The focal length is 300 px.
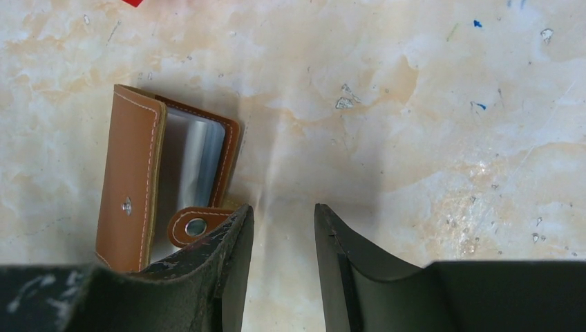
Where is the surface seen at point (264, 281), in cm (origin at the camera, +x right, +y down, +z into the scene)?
(-1.6, 6.3, 16.7)

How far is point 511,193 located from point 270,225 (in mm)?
113

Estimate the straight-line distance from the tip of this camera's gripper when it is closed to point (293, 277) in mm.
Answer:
41

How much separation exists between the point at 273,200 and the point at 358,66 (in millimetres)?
79

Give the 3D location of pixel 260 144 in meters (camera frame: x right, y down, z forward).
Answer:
(-0.017, -0.013, 0.158)

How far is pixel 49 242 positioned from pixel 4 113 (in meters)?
0.098

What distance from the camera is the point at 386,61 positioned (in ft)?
0.447

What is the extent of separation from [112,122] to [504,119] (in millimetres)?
184

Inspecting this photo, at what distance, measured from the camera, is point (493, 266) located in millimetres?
34

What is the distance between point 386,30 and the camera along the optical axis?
0.135 meters

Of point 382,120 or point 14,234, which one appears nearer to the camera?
point 382,120

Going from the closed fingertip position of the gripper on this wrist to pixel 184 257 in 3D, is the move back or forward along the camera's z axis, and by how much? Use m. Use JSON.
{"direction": "back", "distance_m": 0.067}

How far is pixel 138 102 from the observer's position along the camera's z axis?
0.125 m

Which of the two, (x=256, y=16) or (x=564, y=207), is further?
(x=256, y=16)

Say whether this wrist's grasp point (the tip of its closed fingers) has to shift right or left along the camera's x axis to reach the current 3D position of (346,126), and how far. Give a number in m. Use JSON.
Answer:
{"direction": "right", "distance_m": 0.030}

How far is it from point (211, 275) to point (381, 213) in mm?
97

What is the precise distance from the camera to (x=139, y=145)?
0.125 meters

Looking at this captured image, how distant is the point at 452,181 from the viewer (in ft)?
0.439

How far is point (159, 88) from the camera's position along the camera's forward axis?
0.172 m

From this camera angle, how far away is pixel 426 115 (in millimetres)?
134

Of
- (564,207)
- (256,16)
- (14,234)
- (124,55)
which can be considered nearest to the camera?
(564,207)

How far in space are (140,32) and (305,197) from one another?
134mm

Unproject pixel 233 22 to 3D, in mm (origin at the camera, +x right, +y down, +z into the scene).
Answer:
(-31, -76, 155)

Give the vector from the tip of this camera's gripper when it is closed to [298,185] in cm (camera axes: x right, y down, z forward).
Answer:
(0.7, -1.2, 0.6)

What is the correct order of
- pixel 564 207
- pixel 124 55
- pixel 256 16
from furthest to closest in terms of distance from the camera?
pixel 124 55
pixel 256 16
pixel 564 207

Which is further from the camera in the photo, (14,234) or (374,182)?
(14,234)

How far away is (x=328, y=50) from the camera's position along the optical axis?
0.143 metres
